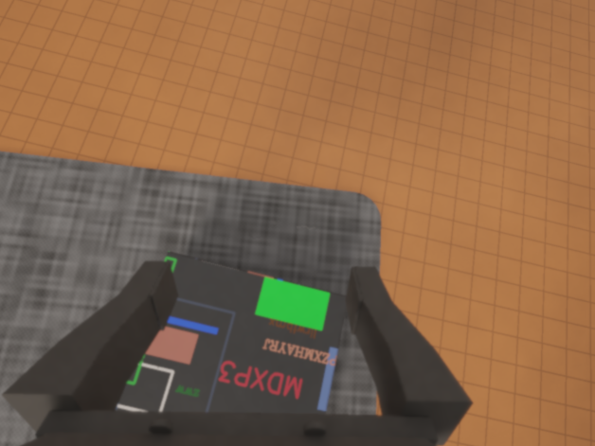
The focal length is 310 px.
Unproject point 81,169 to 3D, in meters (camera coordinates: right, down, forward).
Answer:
(-0.127, -0.032, 0.183)

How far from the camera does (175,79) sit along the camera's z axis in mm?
203

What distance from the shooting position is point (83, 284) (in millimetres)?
170

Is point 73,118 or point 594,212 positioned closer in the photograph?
point 73,118

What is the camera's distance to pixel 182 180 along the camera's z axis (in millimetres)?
188

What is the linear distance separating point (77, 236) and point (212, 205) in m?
0.076

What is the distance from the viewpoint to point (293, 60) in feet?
0.703

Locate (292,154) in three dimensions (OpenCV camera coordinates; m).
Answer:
(-0.003, -0.044, 0.199)

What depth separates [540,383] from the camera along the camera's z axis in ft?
0.600

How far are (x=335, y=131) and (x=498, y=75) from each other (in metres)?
0.133

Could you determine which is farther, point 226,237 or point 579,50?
point 579,50

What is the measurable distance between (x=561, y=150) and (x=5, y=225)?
35.5cm

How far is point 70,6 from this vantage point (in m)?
0.207

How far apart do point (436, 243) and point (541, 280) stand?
71 millimetres

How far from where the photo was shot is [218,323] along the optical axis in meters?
0.148

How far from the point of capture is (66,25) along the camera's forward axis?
0.668 ft

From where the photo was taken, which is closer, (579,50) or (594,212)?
(594,212)

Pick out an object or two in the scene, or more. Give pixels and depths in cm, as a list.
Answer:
- box [239,345]: 14.7 cm
